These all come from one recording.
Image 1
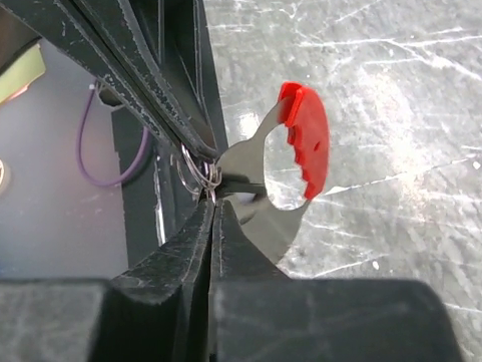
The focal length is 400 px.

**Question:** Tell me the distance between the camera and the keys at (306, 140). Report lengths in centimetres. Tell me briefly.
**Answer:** Roughly 18.4 cm.

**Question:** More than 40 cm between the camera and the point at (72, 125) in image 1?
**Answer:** Yes

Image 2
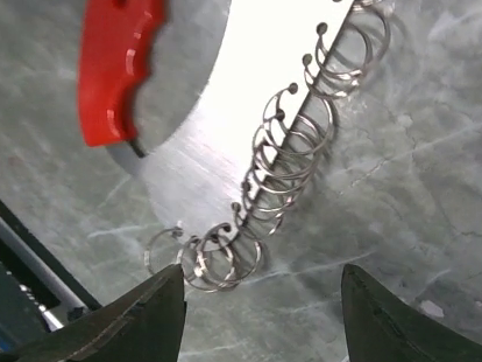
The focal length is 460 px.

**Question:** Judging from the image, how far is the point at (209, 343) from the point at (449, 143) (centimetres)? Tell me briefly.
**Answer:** Close to 13.8 cm.

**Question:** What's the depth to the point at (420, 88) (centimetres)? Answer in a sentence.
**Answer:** I'd estimate 13.3 cm.

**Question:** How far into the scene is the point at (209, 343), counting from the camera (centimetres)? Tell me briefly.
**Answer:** Close to 20.9 cm.

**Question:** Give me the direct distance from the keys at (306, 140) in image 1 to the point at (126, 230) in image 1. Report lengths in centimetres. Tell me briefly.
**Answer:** roughly 38.3 cm

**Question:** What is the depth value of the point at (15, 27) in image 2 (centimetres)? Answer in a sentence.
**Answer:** It's 20.8 cm away.

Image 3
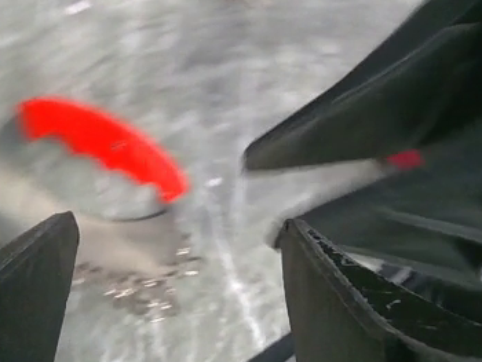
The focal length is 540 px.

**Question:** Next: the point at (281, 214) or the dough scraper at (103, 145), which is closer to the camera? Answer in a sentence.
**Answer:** That's the dough scraper at (103, 145).

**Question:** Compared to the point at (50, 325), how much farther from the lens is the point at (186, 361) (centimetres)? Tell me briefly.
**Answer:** Estimated 22.7 cm.

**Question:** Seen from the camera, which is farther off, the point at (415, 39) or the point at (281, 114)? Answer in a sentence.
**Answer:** The point at (281, 114) lies farther out.

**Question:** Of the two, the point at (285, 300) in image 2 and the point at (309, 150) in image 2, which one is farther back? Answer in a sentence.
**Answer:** The point at (285, 300) in image 2, it's more distant.

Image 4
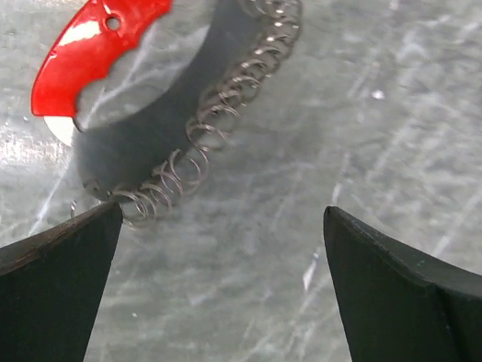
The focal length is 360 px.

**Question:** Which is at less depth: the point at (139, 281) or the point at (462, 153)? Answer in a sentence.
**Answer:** The point at (139, 281) is nearer the lens.

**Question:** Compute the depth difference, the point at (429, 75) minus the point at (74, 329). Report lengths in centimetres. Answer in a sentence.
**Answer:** The point at (429, 75) sits 13.6 cm further back.

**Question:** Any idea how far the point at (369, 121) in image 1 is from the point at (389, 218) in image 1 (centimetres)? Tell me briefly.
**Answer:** ~11.0 cm

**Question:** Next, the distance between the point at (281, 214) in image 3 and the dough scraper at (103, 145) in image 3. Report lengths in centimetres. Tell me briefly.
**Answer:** 16.5 cm

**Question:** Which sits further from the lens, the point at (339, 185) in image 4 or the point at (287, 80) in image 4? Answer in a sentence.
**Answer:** The point at (339, 185) in image 4 is deeper.

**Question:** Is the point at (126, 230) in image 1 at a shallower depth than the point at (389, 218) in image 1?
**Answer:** No

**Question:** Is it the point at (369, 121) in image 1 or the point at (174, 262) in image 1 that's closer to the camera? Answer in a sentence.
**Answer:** The point at (174, 262) in image 1 is nearer the lens.

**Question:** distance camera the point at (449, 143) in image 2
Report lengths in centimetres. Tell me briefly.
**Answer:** Around 13.3 cm.

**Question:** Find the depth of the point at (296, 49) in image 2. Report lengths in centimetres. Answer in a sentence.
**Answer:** The depth is 14.8 cm.

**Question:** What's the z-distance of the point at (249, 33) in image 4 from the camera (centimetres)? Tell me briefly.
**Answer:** 20.0 cm, roughly.

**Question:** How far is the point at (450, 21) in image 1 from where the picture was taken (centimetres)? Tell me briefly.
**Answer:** Somewhere near 44.3 cm.

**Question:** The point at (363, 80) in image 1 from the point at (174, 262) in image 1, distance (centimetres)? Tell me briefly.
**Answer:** Straight line: 42.7 cm.

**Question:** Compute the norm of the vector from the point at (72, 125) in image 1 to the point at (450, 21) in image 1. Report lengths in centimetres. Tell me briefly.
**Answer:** About 52.8 cm, straight-line.

